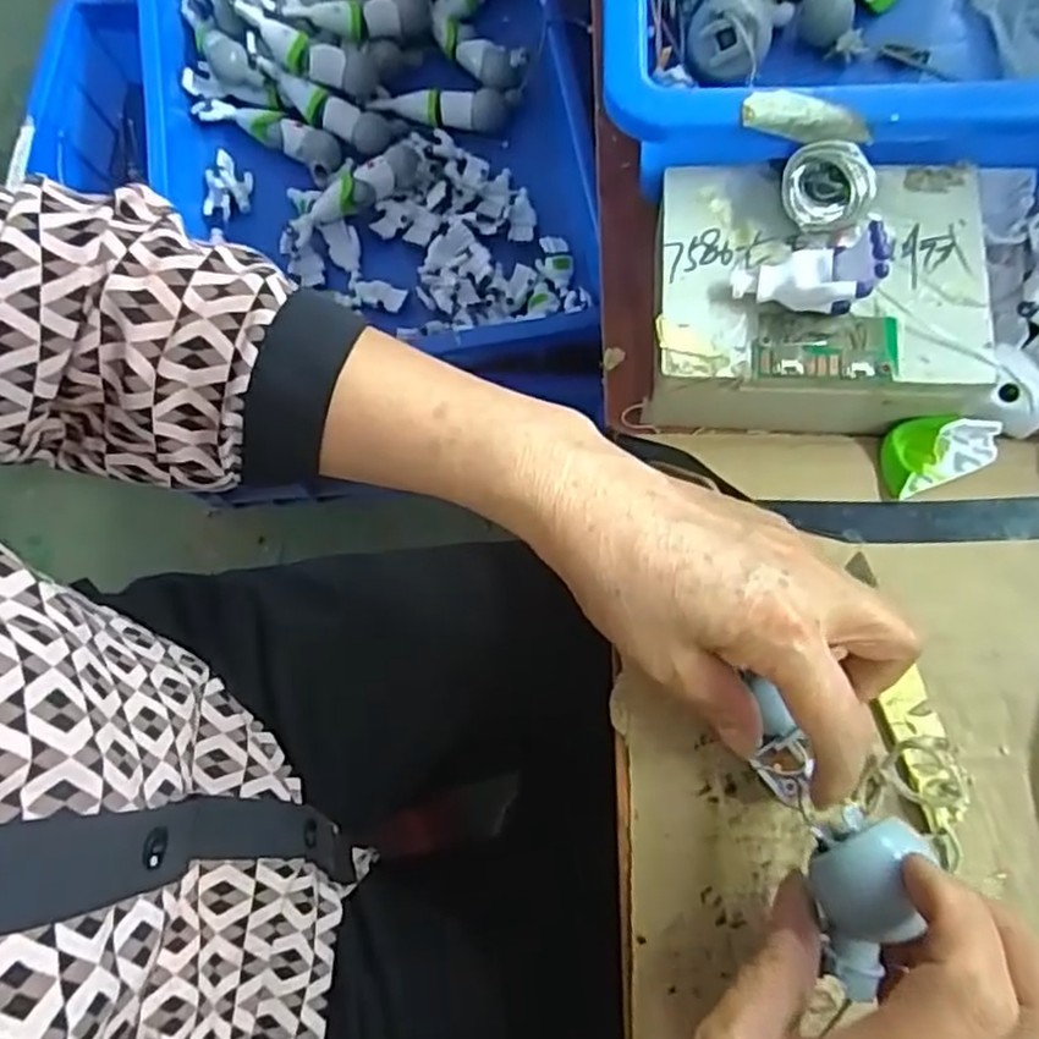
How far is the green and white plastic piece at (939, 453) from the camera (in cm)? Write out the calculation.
Edge pixels: (878, 471), (1001, 423)
True size ≈ 5.2 cm
Size in pixels = √((1001 − 878)² + (471 − 423)²) = 132 px
Focal length ≈ 800 px
Depth = focal length × true size ÷ size in pixels = 800 × 5.2 ÷ 132 = 31.5 cm
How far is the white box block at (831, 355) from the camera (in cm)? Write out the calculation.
Edge pixels: (658, 300), (990, 300)
True size ≈ 13.2 cm
Size in pixels = 990 − 658 = 332 px
Depth = focal length × true size ÷ size in pixels = 800 × 13.2 ÷ 332 = 31.8 cm
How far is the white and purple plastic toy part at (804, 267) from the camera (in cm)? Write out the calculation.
Edge pixels: (732, 298), (891, 239)
True size ≈ 6.1 cm
Size in pixels = √((891 − 732)² + (298 − 239)²) = 170 px
Depth = focal length × true size ÷ size in pixels = 800 × 6.1 ÷ 170 = 28.7 cm
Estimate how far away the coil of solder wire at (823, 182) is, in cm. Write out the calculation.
Edge pixels: (780, 188), (877, 188)
True size ≈ 3.6 cm
Size in pixels = 877 − 780 = 97 px
Depth = focal length × true size ÷ size in pixels = 800 × 3.6 ÷ 97 = 29.7 cm
